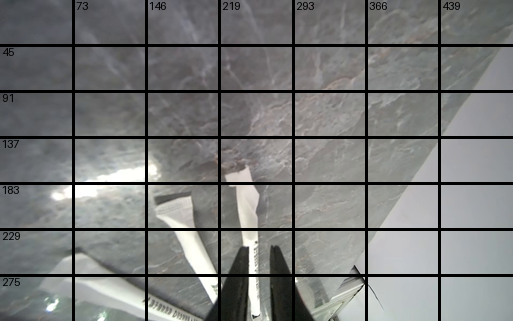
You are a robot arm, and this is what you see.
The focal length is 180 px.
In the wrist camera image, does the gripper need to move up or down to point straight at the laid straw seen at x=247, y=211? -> up
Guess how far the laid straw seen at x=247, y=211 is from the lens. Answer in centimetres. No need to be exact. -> roughly 9 cm
